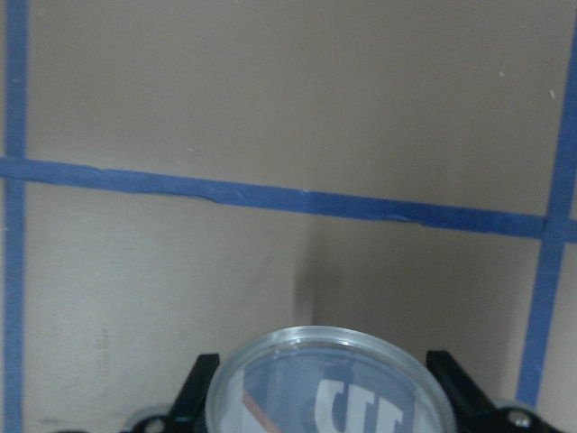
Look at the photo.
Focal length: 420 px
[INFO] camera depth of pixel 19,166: 7.3 inches
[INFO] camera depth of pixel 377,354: 7.0 inches
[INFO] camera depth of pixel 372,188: 7.1 inches
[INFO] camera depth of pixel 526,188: 6.9 inches
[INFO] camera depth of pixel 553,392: 7.3 inches
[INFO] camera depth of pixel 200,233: 7.3 inches
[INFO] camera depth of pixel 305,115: 7.0 inches
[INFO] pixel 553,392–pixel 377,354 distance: 3.3 inches
